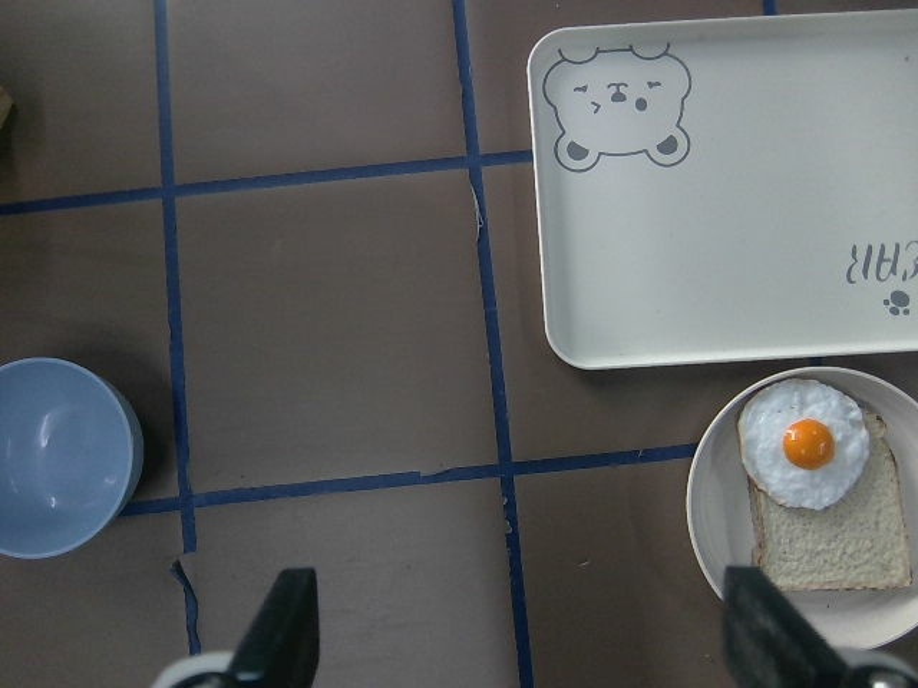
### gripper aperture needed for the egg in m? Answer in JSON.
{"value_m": 0.091}

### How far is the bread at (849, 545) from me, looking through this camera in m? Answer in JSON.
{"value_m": 0.470}

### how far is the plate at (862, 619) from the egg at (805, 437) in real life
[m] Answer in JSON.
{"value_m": 0.140}

